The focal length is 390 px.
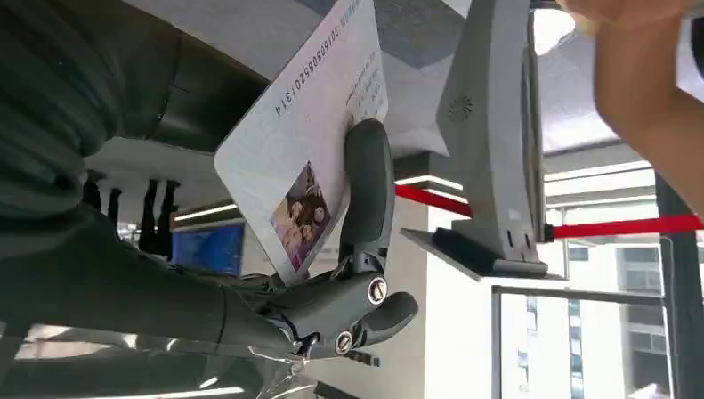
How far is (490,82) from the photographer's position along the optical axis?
1199mm

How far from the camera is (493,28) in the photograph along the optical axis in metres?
1.225

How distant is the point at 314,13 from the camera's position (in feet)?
5.358

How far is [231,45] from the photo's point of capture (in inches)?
75.51

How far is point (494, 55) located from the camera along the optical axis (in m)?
1.223
